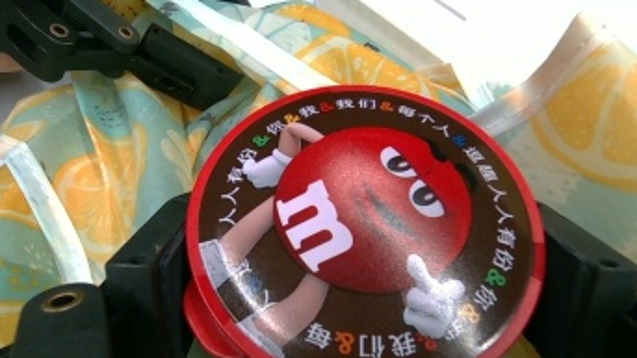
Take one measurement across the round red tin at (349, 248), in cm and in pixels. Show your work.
Real size ≈ 5.6 cm
Edges: (186, 248), (543, 248)
Size in pixels = 543 - 186 = 357 px
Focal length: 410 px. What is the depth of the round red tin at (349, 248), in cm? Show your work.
Depth = focal length * real size / size in pixels = 410 * 5.6 / 357 = 6.4 cm
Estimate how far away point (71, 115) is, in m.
0.133
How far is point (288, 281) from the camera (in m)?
0.061
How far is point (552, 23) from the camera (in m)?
0.213
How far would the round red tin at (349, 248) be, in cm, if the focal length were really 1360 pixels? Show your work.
Depth = focal length * real size / size in pixels = 1360 * 5.6 / 357 = 21.3 cm
